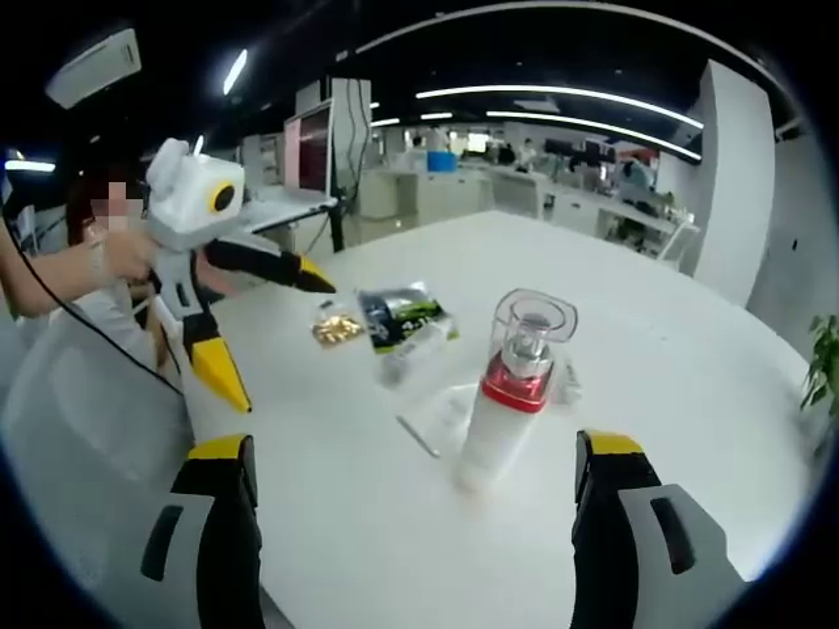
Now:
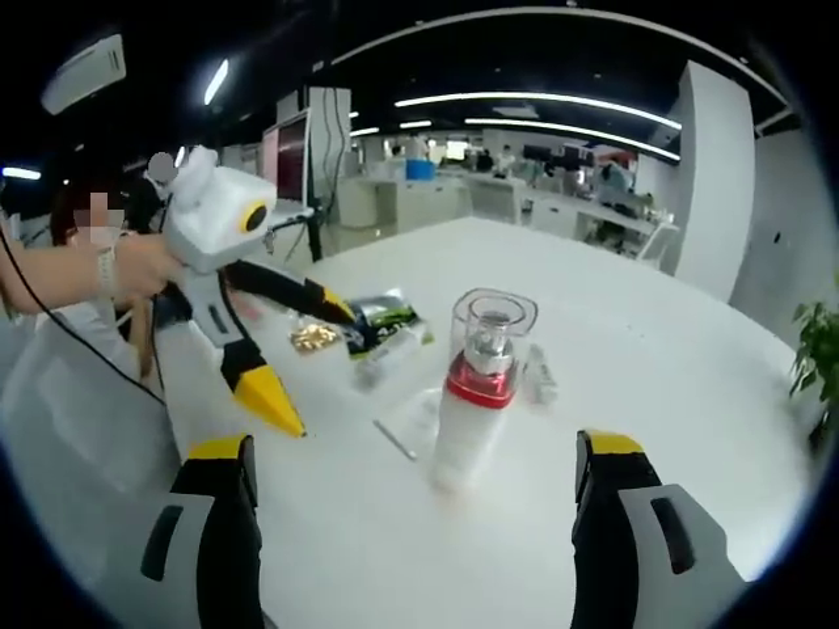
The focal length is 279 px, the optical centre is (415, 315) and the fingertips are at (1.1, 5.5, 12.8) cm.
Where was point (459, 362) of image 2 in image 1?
[495, 364]
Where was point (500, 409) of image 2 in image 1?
[533, 413]
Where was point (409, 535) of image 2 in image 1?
[430, 533]
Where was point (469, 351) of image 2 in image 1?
[507, 354]
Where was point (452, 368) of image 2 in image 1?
[489, 370]
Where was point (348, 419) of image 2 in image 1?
[368, 414]
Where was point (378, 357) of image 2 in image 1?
[404, 351]
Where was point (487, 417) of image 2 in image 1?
[519, 420]
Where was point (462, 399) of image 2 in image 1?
[496, 401]
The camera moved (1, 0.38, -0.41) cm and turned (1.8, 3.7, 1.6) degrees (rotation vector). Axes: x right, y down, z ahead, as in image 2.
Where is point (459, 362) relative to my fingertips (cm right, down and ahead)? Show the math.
Same point in image 1: (495, 364)
Lens distortion: too large to triangulate
Depth ≈ 14.4 cm
Right of the camera = (x - centre x) * depth / focal length = (459 - 415) * 14.4 / 279 = 2.3 cm
Down from the camera = (y - centre y) * depth / focal length = (362 - 315) * 14.4 / 279 = 2.4 cm
From the fingertips = (right, down, depth) - fingertips = (2.3, 2.4, 14.4) - (1.1, 5.5, 12.8) = (1.2, -3.1, 1.6) cm
Would the fingertips close on that exact spot? no
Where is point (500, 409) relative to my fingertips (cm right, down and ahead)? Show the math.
Same point in image 1: (533, 413)
Lens distortion: too large to triangulate
Depth ≈ 13.4 cm
Right of the camera ≈ 4.4 cm
Down from the camera ≈ 4.9 cm
From the fingertips = (right, down, depth) - fingertips = (4.4, 4.9, 13.4) - (1.1, 5.5, 12.8) = (3.3, -0.6, 0.6) cm
Would the fingertips close on that exact spot? maybe
